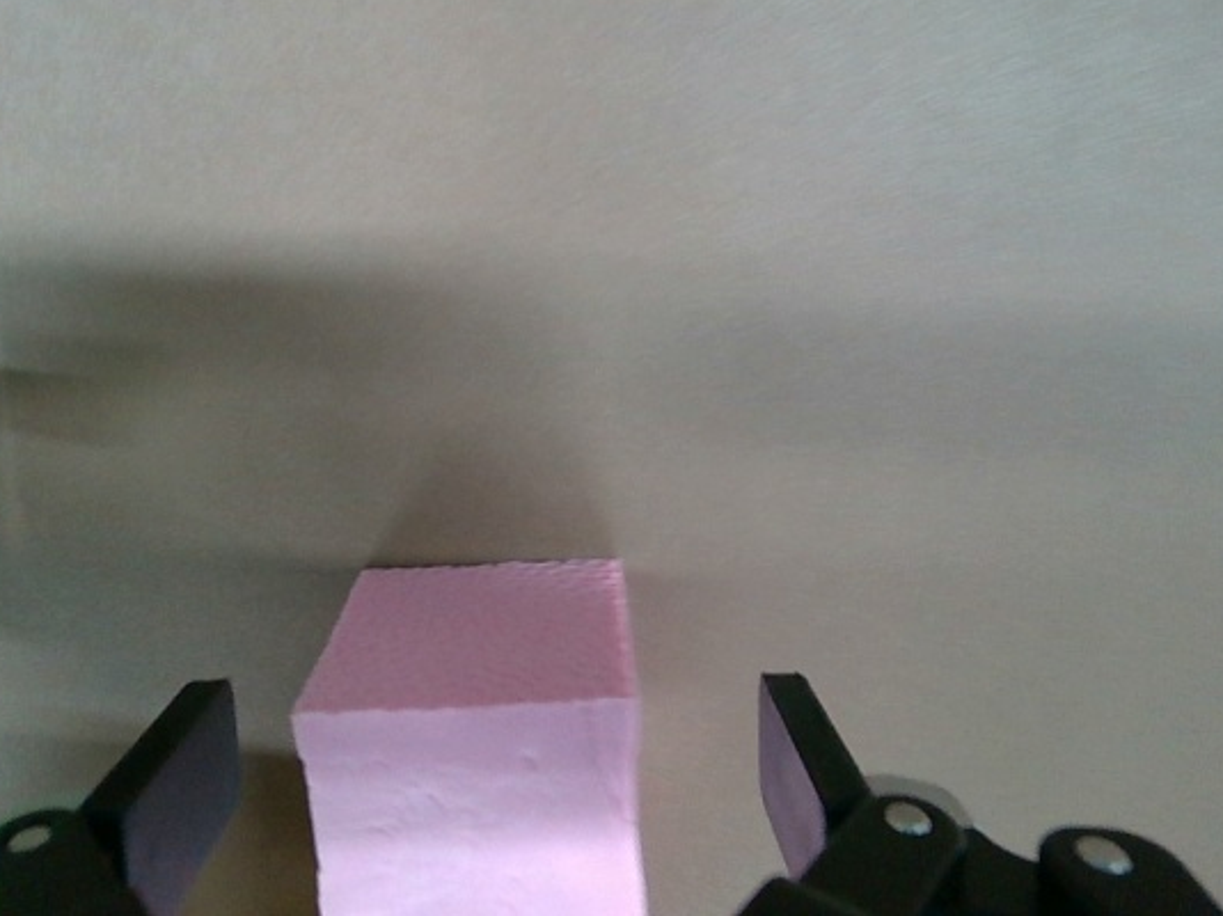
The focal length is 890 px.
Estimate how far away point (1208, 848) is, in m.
0.223
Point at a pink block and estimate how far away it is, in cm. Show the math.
Position in the image: (477, 653)
Edge pixels: (299, 748), (638, 736)
Apparent size = √((638 - 299)² + (748 - 736)²) = 339 px
True size ≈ 5.7 cm
Depth = focal length × true size / apparent size = 890 × 5.7 / 339 = 15.0 cm
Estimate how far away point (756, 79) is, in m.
0.186
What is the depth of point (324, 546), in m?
0.206
